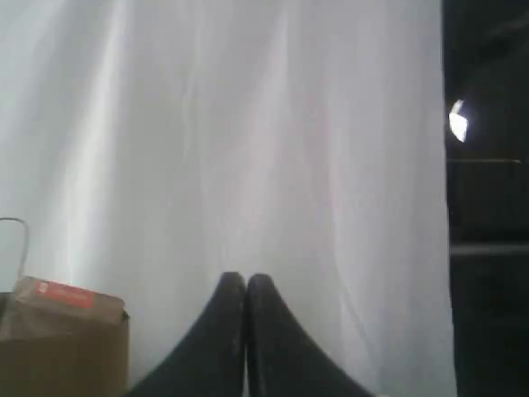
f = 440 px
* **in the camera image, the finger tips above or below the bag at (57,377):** Above.
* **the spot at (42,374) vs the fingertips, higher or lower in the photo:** Lower.
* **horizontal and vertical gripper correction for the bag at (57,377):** Left by 16.1 centimeters, down by 21.9 centimeters.
